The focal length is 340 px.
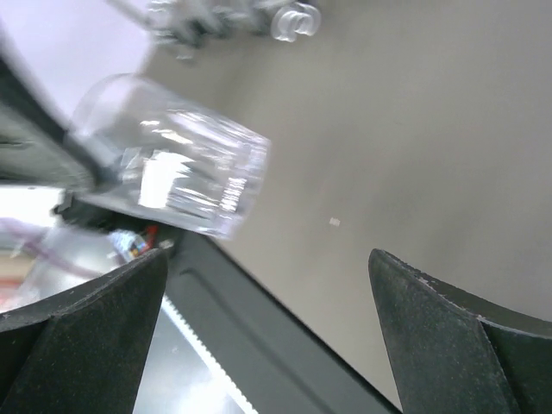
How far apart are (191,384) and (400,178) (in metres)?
0.387

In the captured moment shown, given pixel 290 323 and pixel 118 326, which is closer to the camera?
pixel 118 326

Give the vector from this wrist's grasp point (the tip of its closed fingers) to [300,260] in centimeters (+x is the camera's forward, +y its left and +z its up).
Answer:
(26.4, -3.4, -4.2)

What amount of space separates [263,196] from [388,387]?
26.7 centimetres

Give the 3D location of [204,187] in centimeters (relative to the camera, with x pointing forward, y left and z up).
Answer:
(18.7, 3.9, 1.2)

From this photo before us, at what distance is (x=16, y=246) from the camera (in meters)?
0.738

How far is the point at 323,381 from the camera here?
1.207 feet

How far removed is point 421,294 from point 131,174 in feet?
0.506

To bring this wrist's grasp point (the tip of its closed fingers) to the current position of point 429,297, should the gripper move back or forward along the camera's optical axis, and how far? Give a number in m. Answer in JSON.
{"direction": "back", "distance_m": 0.056}

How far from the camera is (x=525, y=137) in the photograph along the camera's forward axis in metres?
0.308

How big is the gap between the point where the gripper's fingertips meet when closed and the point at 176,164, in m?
0.075

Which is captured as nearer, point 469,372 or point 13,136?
point 469,372

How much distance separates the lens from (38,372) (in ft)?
0.219

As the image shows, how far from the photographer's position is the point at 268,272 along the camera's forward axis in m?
0.434

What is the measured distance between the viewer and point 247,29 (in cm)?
53.9

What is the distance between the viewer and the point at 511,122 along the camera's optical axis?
0.316 m

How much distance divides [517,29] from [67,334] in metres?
0.431

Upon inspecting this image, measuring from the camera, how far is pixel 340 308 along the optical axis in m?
0.375

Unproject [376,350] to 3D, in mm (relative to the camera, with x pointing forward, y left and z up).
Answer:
(346, -103, -145)

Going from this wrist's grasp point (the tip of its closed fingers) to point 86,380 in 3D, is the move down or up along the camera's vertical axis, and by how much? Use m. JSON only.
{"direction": "down", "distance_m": 0.023}

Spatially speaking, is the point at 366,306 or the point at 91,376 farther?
the point at 366,306

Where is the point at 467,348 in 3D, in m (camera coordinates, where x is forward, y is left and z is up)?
(0.075, -0.043, -0.031)

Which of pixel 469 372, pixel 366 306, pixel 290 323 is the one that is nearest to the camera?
pixel 469 372

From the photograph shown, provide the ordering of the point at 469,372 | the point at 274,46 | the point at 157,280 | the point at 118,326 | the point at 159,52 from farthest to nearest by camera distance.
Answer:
the point at 159,52 > the point at 274,46 > the point at 157,280 > the point at 118,326 > the point at 469,372

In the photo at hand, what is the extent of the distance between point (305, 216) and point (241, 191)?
0.236 m

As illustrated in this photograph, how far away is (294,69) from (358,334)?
354 mm

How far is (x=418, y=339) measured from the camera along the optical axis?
9.9 centimetres
